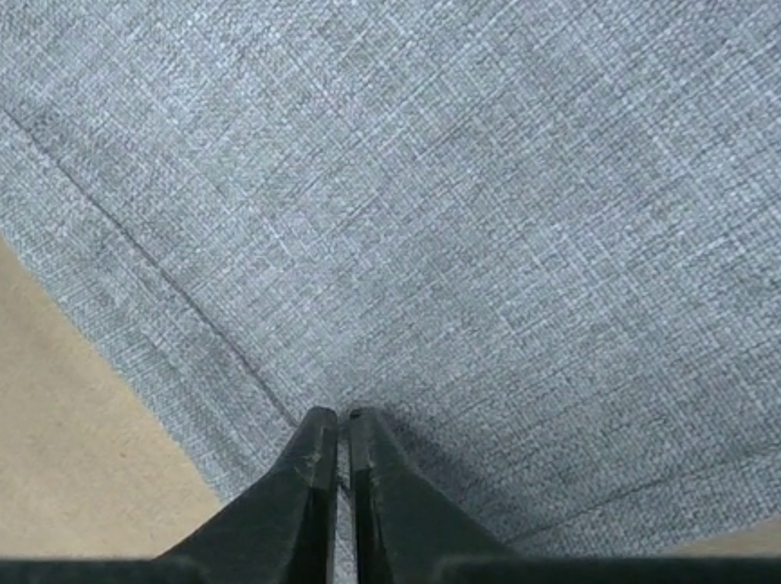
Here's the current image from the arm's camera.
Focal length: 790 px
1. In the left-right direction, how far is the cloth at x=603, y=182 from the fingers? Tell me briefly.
Maybe 42 mm to the right.
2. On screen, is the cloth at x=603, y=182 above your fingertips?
Yes.
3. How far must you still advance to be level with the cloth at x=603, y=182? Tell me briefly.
15 mm forward.
